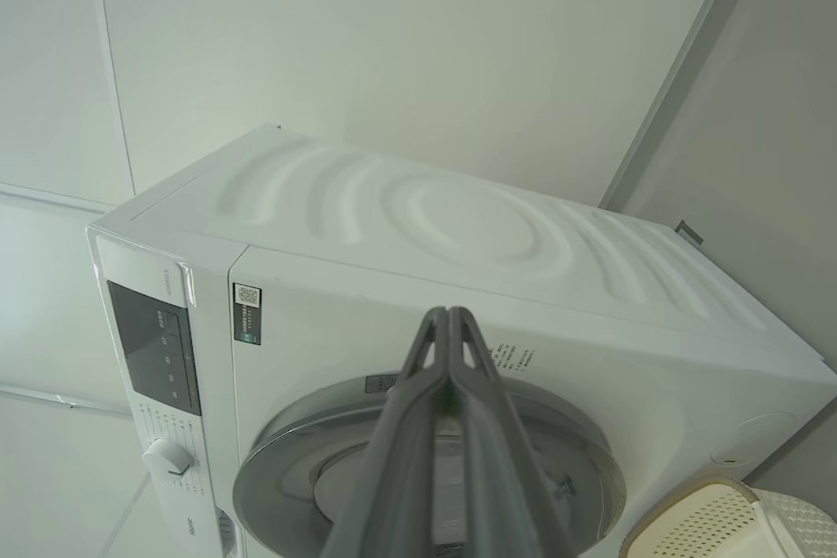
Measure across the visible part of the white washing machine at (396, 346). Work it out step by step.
Physical size ≈ 82.8 cm
Endpoints: (115, 346), (808, 346)
Size in pixels = 808 - 115 = 693 px
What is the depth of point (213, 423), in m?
0.444
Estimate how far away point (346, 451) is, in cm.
41.9
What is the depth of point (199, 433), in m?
0.455
